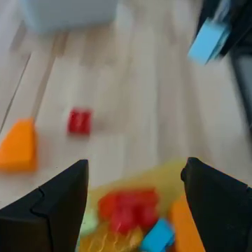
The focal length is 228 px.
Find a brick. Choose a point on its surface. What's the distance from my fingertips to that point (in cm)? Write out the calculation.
Where the fingertips would meet: pixel (136, 168), depth ≈ 11.0 cm
Brick: pixel (79, 121), depth ≈ 31.3 cm
Forward = object depth − fingertip depth = 31.3 − 11.0 = 20.3 cm
Right of the fingertips ≈ -5.9 cm
Down from the fingertips ≈ -2.8 cm
Distance = √(forward² + right² + down²) = √(20.3² + (-5.9)² + (-2.8)²) = 21.3 cm
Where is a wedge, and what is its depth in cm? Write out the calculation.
Pixel: (14, 148)
Opposite edges: (10, 128), (10, 173)
Apparent span = 173 − 128 = 45 px
Real span ≈ 5.6 cm
Distance from the camera = focal length × real span ÷ apparent span = 228 × 5.6 ÷ 45 = 28.4 cm
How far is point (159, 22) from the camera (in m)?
0.47
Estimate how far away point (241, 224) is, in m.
0.06
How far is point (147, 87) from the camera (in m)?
0.38
